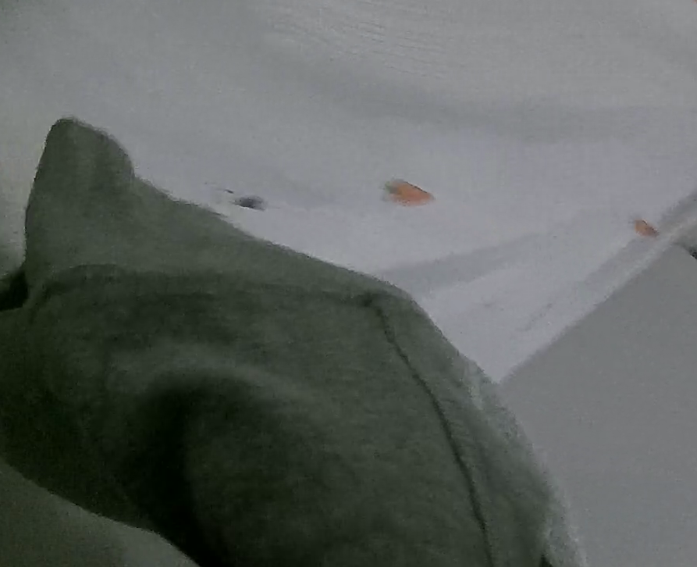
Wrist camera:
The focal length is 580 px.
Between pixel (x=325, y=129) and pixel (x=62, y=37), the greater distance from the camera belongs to pixel (x=325, y=129).
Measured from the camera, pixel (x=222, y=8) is 48 cm away.
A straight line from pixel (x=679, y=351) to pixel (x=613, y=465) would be 26 cm long.
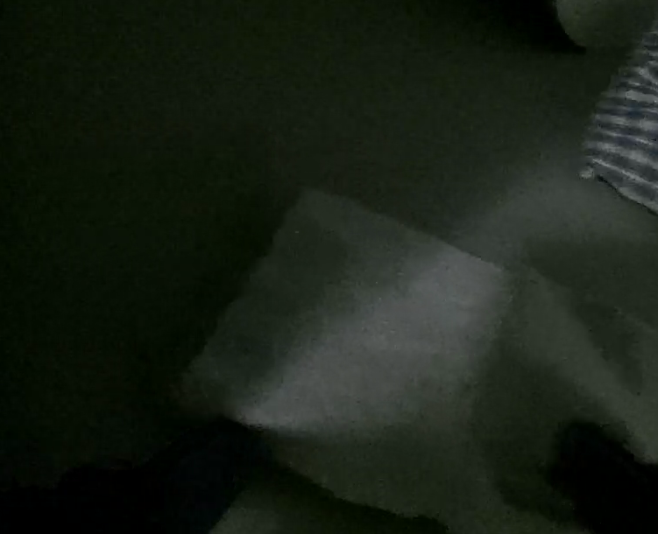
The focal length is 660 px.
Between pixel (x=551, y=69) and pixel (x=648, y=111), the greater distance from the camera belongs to pixel (x=551, y=69).
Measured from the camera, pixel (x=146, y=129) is 24 cm away.
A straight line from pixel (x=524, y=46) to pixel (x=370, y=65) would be 9 cm long.
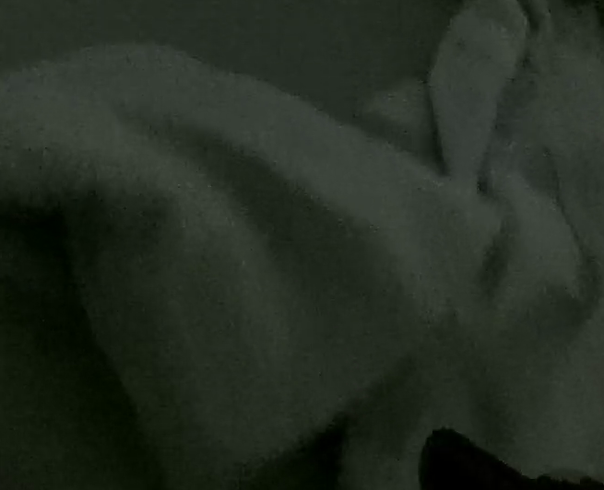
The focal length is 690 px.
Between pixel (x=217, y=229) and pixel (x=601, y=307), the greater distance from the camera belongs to pixel (x=601, y=307).
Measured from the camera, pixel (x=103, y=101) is 17 cm away.
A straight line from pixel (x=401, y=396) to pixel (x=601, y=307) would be 8 cm long.
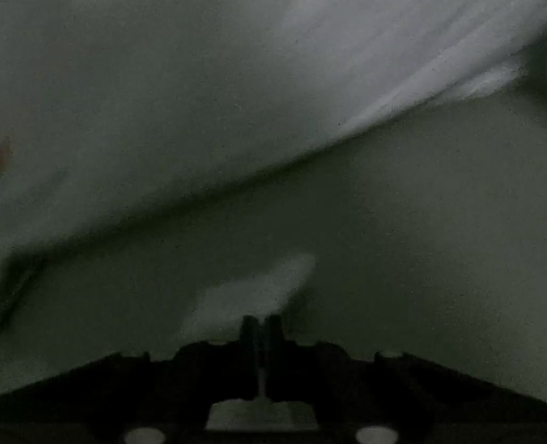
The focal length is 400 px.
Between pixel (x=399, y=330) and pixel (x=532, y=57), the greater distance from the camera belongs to pixel (x=532, y=57).
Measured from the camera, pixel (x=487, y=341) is 22 cm away.
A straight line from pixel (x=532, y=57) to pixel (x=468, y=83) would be 9 cm long.
